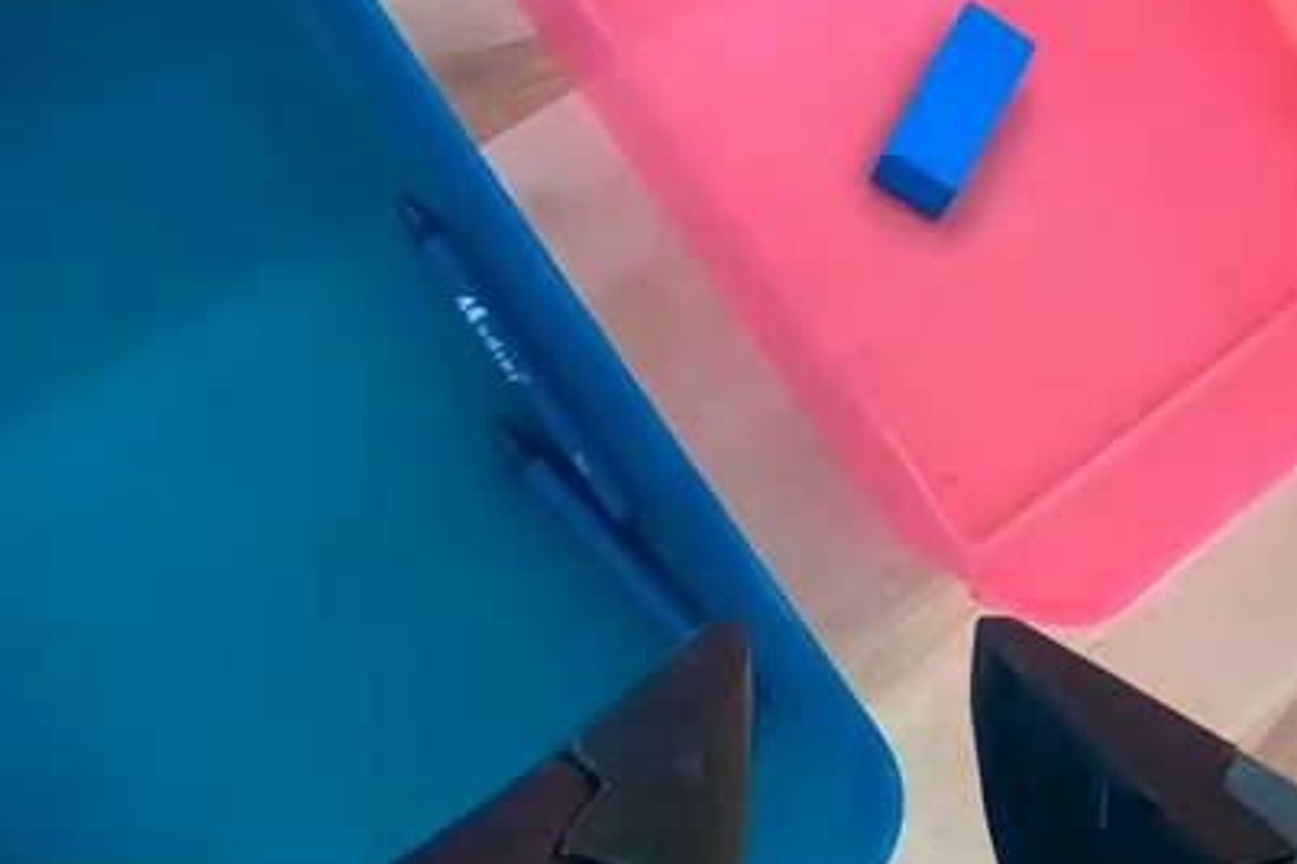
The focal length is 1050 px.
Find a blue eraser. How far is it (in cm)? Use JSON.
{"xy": [955, 111], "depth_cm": 24.8}
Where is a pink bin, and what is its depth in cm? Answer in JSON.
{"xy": [1263, 250], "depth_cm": 27.1}
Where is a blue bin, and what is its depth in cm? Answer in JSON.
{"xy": [127, 580], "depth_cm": 22.0}
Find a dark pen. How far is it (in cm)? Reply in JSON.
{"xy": [551, 409], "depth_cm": 23.1}
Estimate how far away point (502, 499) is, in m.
0.235
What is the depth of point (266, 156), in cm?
23.0
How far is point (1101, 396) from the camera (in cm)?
26.1
